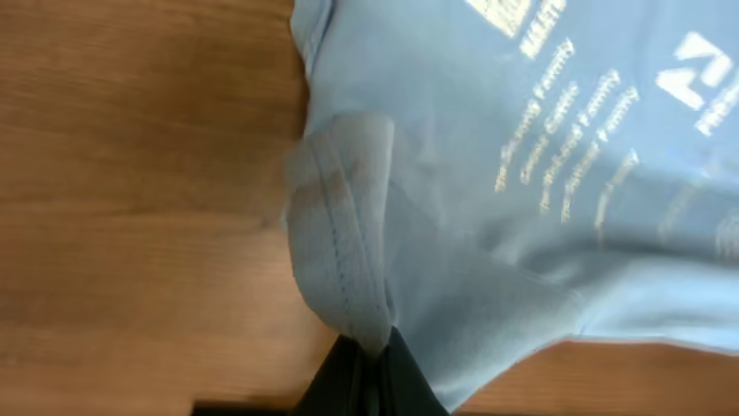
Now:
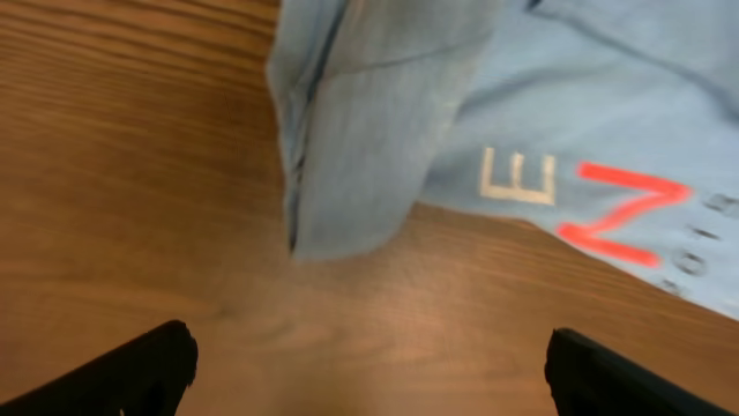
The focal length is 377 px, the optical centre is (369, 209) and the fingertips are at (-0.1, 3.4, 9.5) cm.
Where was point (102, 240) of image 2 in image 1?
[164, 175]
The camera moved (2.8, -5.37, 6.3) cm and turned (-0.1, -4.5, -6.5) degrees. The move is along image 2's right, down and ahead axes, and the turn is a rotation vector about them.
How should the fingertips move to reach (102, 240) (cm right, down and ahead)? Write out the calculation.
Match in image 1: (164, 175)
Lens distortion: small
Corrected for the turn = (164, 175) rotated by (0.1, 4.5, 6.5) degrees = (206, 155)
Parallax in x = 206 - 102 = 104 px
Pixels from centre = 206 - 369 = -163 px
Depth = (focal length · move right - pixels from centre · move ahead) / parallax = (377 · 2.8 - (-163) · 6.3) / 104 = (1055.6 - (-1026.9)) / 104 = 2082.5 / 104 = 20.0 cm
Right of the camera ≈ -14.4 cm
Down from the camera ≈ 1.7 cm
From the fingertips = (right, down, depth) - fingertips = (-14.4, 1.7, 20.0) - (-0.1, 3.4, 9.5) = (-14.3, -1.7, 10.5) cm
Would the fingertips close on that exact spot? no
